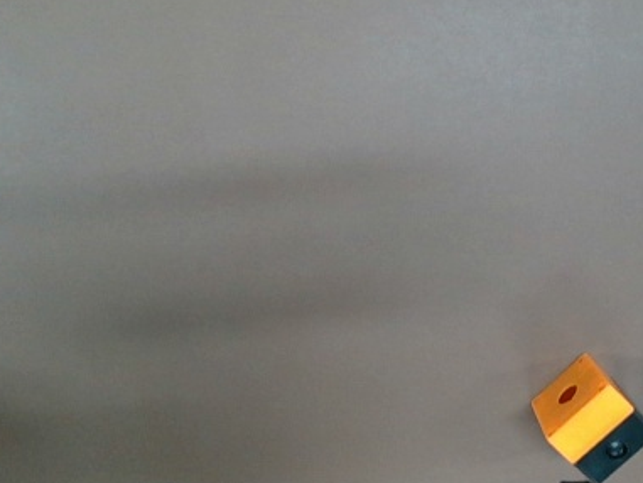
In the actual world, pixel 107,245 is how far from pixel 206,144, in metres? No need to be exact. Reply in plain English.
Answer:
I'd say 0.13 meters.
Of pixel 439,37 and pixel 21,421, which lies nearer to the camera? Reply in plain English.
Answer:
Closer: pixel 439,37
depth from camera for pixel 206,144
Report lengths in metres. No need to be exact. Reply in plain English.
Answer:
Maybe 0.59 meters.
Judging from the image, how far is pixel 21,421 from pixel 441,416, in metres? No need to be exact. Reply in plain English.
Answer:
Straight line: 0.40 meters.
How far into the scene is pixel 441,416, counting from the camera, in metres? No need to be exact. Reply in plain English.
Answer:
About 0.61 meters from the camera.
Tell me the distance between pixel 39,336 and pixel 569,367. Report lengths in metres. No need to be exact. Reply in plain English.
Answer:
About 0.50 meters apart.
